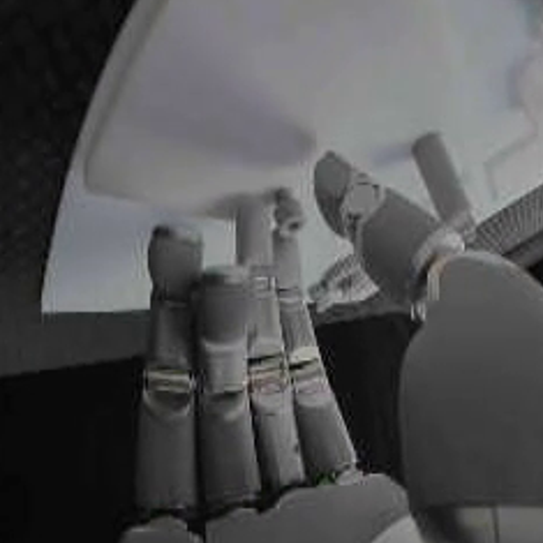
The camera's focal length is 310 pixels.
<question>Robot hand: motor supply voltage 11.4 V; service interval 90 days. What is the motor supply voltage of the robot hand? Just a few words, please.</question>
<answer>11.4 V</answer>
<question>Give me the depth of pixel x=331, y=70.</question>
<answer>about 9.4 cm</answer>
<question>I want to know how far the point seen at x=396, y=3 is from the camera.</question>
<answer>about 7.9 cm</answer>
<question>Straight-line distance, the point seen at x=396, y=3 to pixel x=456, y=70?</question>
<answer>about 5.5 cm</answer>
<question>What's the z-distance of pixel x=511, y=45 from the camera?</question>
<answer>about 10.0 cm</answer>
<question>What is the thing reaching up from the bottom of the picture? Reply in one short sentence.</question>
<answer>It is a robotic hand with jointed fingers.</answer>
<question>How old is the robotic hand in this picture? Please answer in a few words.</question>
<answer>The photo can't show that.</answer>
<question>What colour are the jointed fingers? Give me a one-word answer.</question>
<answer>Grey</answer>
